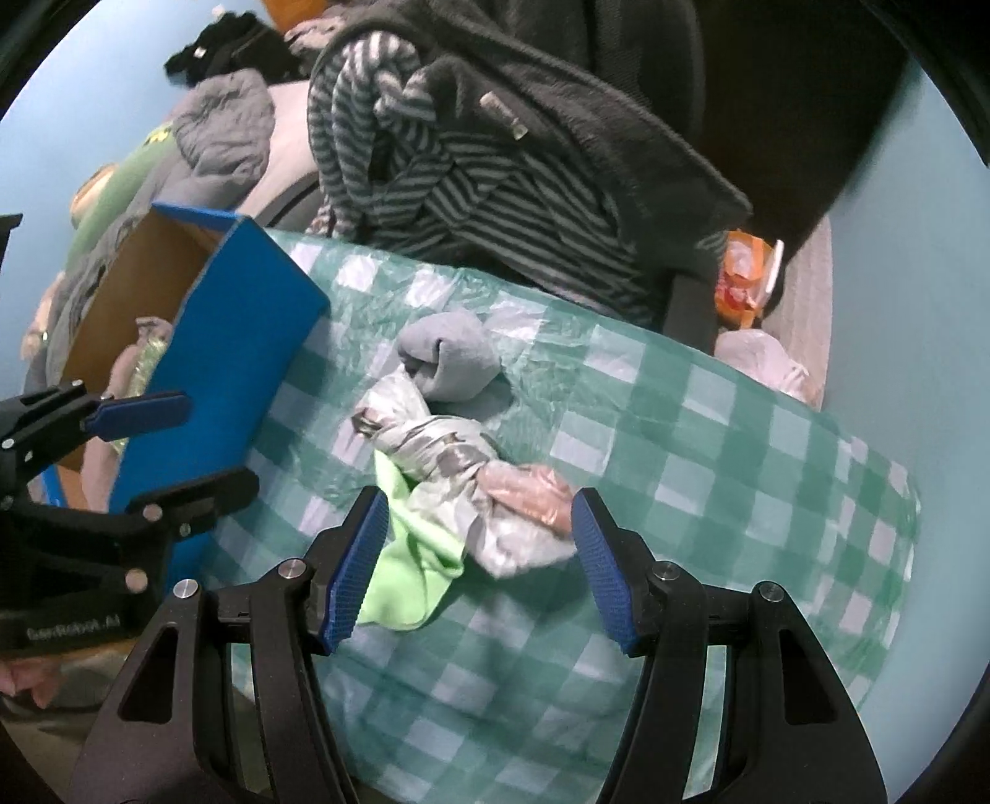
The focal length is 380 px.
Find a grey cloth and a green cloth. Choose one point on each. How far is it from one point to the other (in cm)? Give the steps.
Grey cloth: pixel (448, 355), depth ≈ 19.9 cm
Green cloth: pixel (417, 565), depth ≈ 19.8 cm
Gap in the image plane ≈ 11.7 cm
Depth gap = 19.9 − 19.8 = 0.1 cm
Total distance = √(gap in the image plane² + depth gap²) = √(11.7² + 0.1²) = 11.7 cm
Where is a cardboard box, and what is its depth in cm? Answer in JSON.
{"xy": [242, 308], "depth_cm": 20.7}
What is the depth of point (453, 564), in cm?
16.6
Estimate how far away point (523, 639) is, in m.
0.20
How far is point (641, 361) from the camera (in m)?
0.23
